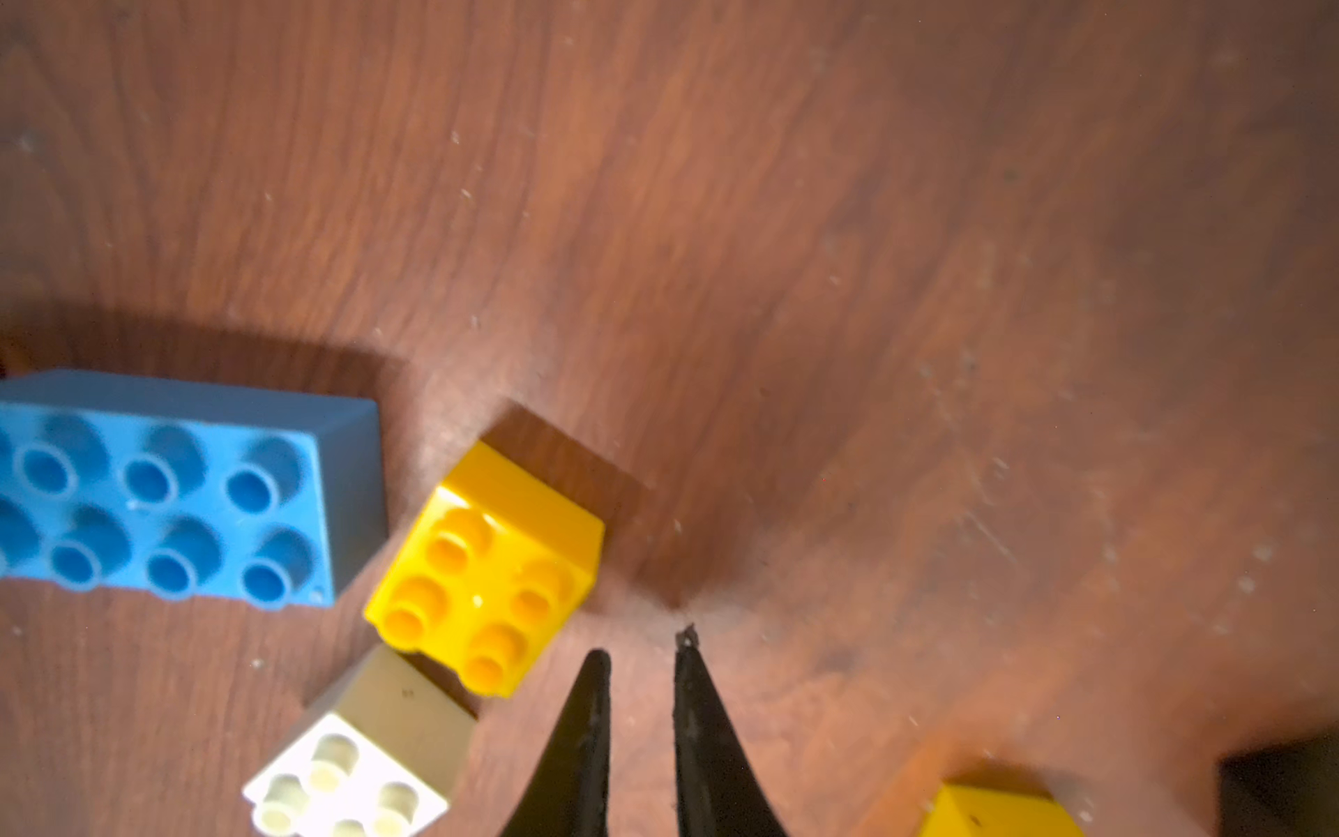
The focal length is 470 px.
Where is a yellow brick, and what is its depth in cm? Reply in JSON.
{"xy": [492, 566], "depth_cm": 7.9}
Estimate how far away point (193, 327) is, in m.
0.087
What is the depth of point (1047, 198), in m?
0.082
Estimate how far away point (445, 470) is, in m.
0.096
